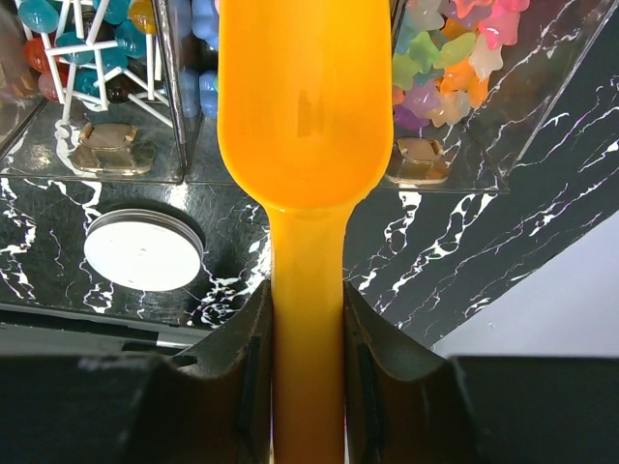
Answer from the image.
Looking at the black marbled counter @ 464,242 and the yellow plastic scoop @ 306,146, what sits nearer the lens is the yellow plastic scoop.
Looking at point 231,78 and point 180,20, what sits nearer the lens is point 231,78.
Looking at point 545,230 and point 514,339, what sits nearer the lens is point 545,230.
